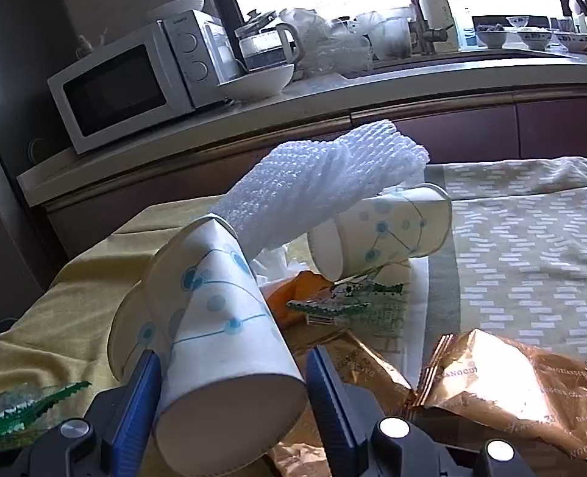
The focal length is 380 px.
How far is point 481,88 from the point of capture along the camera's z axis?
1.952 feet

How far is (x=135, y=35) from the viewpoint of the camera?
0.729m

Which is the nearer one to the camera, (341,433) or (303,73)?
(341,433)

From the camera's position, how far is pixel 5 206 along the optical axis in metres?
0.671

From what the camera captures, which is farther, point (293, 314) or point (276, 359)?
point (293, 314)

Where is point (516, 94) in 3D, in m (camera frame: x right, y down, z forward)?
(0.441, -0.279, 0.594)

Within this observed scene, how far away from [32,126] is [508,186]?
104.3cm

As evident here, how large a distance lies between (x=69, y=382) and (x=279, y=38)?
3.527 ft

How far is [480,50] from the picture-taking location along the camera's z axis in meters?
0.979

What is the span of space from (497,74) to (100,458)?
0.761m

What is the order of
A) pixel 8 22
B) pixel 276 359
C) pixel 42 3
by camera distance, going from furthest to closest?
pixel 42 3 > pixel 8 22 > pixel 276 359

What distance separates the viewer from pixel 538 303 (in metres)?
0.201

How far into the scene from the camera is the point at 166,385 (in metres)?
0.093

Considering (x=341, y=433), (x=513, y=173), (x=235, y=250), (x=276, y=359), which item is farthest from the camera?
(x=513, y=173)

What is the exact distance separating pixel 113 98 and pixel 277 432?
37.00 inches

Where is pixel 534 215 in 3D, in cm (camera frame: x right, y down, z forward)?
(21.7, -2.4, 28.4)

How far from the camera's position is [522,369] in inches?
5.64

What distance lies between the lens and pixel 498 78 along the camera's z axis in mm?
583

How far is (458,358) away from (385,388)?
3.8cm

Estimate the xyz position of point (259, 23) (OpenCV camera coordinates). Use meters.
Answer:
(-0.077, -0.646, 0.988)

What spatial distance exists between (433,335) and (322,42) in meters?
1.052

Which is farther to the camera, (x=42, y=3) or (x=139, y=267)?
(x=42, y=3)

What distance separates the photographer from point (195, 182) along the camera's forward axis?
2.318ft
